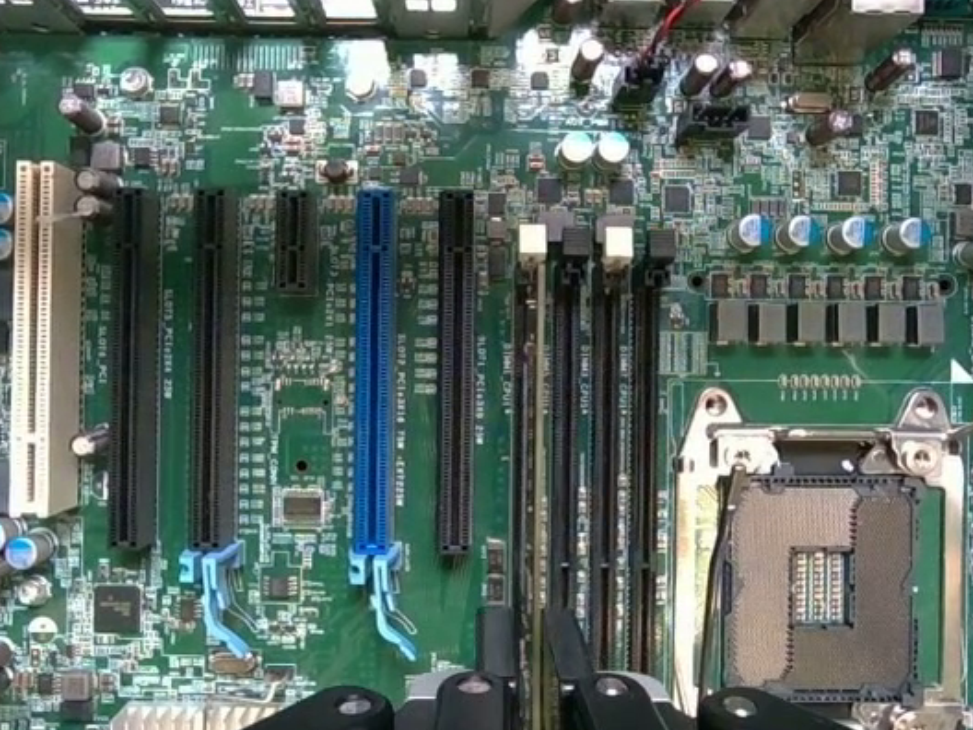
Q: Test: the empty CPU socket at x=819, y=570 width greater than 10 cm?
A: no
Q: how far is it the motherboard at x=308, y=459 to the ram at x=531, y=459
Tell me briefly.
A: Estimated: 6 cm.
